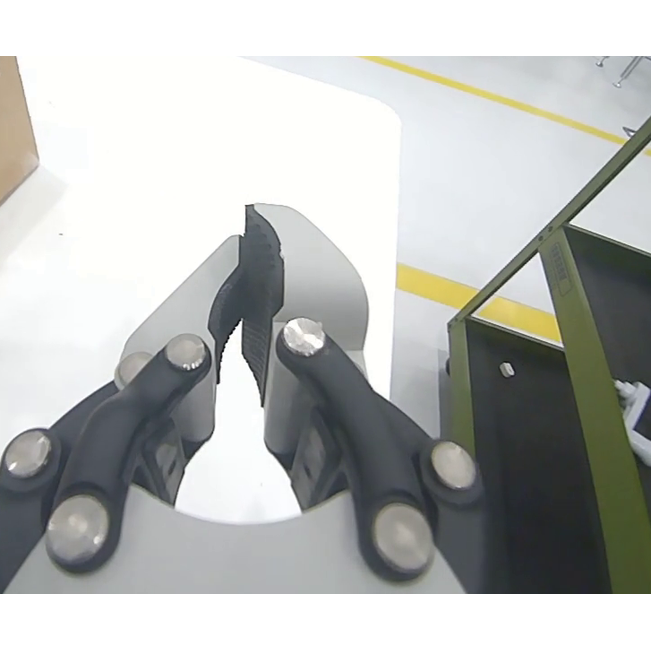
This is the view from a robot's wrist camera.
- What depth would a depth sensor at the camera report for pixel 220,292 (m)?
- 0.105 m
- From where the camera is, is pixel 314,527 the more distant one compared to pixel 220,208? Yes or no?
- no
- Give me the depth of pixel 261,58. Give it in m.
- 1.841 m
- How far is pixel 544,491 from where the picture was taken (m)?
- 0.942 m
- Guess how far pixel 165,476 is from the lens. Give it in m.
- 0.084 m
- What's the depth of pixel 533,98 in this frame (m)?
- 2.524 m
